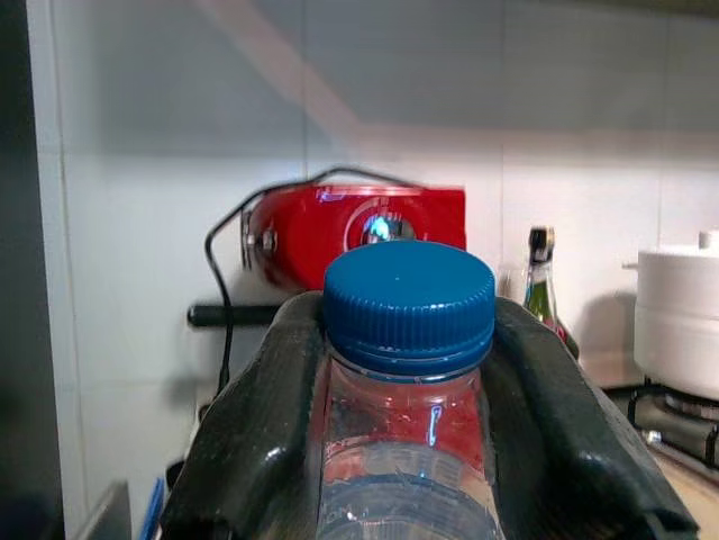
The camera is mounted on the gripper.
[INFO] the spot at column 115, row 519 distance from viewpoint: 0.486 metres
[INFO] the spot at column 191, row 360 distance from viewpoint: 0.602 metres
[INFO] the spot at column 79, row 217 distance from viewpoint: 0.555 metres
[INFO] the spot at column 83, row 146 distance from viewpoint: 0.549 metres
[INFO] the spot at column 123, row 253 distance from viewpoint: 0.570 metres
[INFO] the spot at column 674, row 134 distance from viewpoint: 0.787 metres
